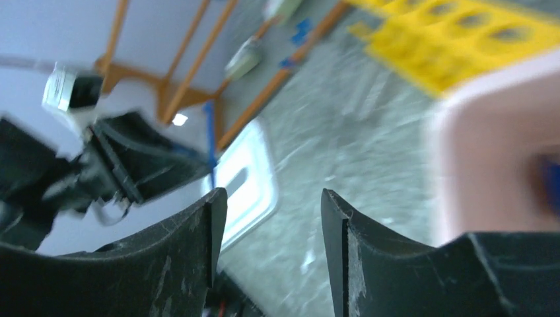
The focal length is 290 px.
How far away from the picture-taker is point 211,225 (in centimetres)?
12.3

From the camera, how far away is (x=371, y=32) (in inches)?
16.20

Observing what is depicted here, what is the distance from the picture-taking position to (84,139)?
291mm

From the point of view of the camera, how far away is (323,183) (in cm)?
43.7

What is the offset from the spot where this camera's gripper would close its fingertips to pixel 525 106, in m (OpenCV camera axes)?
(0.140, -0.047, 0.009)

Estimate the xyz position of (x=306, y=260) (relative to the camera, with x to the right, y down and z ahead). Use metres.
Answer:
(0.032, 0.158, 0.438)

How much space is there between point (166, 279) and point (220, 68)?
82.5 centimetres

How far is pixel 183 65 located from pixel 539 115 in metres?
0.66

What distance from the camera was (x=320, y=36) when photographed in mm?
482

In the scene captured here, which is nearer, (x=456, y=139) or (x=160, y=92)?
(x=456, y=139)

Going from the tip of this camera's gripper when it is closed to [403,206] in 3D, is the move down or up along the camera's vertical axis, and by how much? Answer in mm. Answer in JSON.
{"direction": "down", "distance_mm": 38}

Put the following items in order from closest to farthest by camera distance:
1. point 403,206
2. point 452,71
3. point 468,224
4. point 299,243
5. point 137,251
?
1. point 137,251
2. point 468,224
3. point 452,71
4. point 403,206
5. point 299,243

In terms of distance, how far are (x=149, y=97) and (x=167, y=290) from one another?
775mm

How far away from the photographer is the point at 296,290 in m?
0.44

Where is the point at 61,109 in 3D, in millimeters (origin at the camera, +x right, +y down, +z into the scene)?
(-225, -47, 284)

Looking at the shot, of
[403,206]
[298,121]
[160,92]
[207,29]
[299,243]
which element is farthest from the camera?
[160,92]

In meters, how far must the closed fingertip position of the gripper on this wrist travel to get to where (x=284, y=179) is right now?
0.37

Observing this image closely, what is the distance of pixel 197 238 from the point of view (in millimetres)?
103

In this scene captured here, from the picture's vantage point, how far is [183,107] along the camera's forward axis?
0.71m

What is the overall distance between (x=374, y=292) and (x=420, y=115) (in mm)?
311

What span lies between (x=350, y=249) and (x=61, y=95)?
32.7 cm

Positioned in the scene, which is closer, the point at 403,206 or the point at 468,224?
the point at 468,224

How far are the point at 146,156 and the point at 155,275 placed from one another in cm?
26.3

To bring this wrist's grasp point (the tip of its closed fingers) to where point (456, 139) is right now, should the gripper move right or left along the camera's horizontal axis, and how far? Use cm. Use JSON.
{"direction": "right", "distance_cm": 10.6}

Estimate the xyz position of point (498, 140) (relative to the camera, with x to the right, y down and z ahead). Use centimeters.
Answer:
(14.4, -1.1, 19.1)

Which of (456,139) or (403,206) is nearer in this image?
(456,139)

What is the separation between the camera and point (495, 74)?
0.15m
